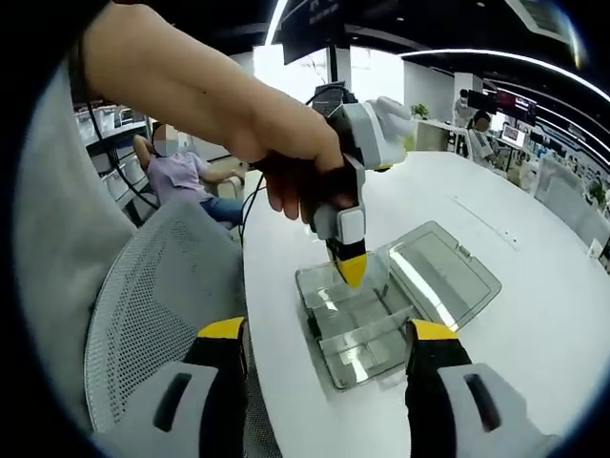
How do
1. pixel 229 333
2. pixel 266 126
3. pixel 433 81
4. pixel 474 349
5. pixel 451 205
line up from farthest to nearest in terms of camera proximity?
pixel 433 81 → pixel 451 205 → pixel 474 349 → pixel 266 126 → pixel 229 333

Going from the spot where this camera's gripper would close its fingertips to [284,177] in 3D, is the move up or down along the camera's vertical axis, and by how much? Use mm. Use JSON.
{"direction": "up", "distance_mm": 106}

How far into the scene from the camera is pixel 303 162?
172mm

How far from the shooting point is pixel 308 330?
0.785 feet

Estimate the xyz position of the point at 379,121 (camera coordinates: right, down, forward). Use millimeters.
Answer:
(52, -98, 154)

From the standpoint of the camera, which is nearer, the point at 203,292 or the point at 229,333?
the point at 229,333

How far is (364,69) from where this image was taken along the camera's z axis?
335.2cm

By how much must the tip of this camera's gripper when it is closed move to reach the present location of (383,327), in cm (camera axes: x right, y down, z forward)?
(6.1, 5.6, 7.9)

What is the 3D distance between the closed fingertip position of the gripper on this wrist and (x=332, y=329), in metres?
0.131

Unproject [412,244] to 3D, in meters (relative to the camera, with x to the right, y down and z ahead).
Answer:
(0.141, 0.020, 0.287)

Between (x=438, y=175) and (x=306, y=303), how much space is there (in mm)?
733

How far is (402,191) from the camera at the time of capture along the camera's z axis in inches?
21.83

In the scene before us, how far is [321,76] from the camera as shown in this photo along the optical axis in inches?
127.37

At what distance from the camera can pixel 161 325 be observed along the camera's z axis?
152 millimetres

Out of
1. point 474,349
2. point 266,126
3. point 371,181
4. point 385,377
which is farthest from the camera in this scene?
point 371,181

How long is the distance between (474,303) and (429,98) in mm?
5583

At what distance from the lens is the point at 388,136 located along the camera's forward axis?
158 mm

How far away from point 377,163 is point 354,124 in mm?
39

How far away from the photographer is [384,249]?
11.49 inches

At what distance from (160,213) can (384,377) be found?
33.9cm

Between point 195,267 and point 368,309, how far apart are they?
10.02 inches

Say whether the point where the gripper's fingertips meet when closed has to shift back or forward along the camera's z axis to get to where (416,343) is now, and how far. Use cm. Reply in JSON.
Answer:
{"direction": "back", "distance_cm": 4.8}

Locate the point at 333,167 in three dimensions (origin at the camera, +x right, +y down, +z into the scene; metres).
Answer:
(0.010, -0.051, 0.152)

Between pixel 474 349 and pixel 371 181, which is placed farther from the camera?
pixel 371 181

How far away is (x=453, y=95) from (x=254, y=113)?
6.186 m

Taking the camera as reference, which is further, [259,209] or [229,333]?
[259,209]

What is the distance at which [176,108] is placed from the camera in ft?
0.314
